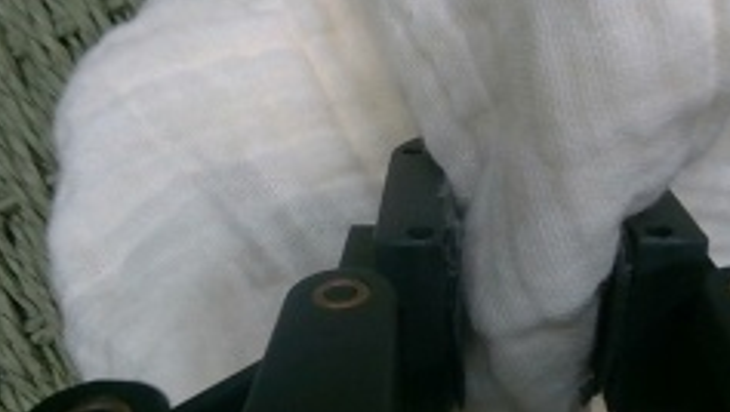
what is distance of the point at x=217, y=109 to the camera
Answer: 0.110 m
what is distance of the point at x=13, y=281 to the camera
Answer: 0.137 m
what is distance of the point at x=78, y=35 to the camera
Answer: 0.138 m
